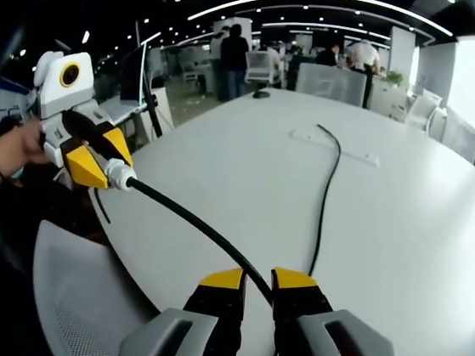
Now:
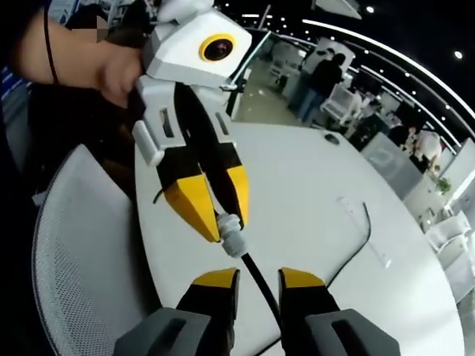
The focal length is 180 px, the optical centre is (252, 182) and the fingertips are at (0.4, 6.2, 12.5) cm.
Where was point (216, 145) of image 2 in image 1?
[94, 127]
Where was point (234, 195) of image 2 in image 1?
[112, 146]
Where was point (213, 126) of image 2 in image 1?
[90, 119]
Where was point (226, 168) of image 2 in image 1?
[102, 134]
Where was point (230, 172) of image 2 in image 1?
[106, 134]
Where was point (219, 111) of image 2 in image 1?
[94, 113]
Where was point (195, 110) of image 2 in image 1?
[76, 117]
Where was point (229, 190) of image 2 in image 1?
[107, 145]
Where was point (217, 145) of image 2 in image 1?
[95, 127]
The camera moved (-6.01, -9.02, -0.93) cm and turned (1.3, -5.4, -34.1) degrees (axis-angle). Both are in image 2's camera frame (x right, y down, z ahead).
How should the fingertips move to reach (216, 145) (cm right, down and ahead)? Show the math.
Match in image 1: (94, 127)
Lens distortion: too large to triangulate
Depth ≈ 13.9 cm
Right of the camera = (x − centre x) × depth / focal length = (216 − 252) × 13.9 / 180 = -2.8 cm
Down from the camera = (y − centre y) × depth / focal length = (145 − 182) × 13.9 / 180 = -2.9 cm
From the fingertips = (right, down, depth) − fingertips = (-2.8, -2.9, 13.9) − (0.4, 6.2, 12.5) = (-3.2, -9.1, 1.4) cm
Between the fingers? no
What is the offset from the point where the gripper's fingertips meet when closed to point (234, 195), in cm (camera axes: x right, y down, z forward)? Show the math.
Match in image 1: (112, 146)
Lens distortion: too large to triangulate
Depth ≈ 13.7 cm
Right of the camera = (x − centre x) × depth / focal length = (234 − 252) × 13.7 / 180 = -1.4 cm
Down from the camera = (y − centre y) × depth / focal length = (195 − 182) × 13.7 / 180 = 1.0 cm
From the fingertips = (right, down, depth) − fingertips = (-1.4, 1.0, 13.7) − (0.4, 6.2, 12.5) = (-1.8, -5.2, 1.2) cm
Between the fingers? no
